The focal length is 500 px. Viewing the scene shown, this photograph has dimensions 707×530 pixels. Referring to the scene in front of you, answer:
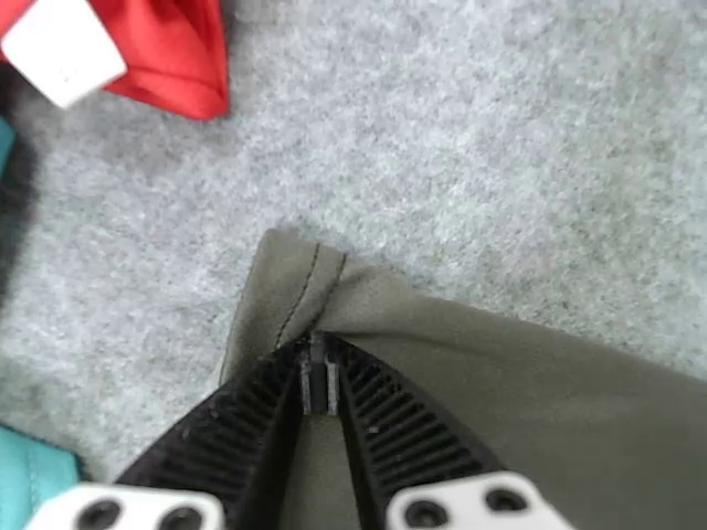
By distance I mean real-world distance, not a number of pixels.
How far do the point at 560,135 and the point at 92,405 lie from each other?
129 millimetres

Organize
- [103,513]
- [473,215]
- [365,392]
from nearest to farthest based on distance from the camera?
[103,513]
[365,392]
[473,215]

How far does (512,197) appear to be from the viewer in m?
0.120

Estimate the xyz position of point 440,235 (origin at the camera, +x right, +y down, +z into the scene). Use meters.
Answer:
(0.023, -0.006, 0.120)

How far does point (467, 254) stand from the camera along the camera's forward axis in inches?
4.77

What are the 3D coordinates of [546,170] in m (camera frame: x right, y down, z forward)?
(0.048, -0.021, 0.119)

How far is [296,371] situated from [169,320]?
3.5cm

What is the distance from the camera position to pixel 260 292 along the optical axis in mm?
117

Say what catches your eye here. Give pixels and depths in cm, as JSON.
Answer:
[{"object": "olive shirt", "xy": [530, 387], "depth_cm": 12.0}]

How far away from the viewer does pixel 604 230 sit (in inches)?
4.80

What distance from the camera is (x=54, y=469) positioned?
11.8 cm

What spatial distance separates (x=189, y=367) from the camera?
123 millimetres

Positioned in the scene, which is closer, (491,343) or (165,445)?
(165,445)

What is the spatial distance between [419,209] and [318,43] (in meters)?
0.044

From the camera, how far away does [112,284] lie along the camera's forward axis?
0.391ft

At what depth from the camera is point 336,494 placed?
0.407 feet

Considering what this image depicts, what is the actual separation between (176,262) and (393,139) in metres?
0.059

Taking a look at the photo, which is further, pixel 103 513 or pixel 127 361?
pixel 127 361
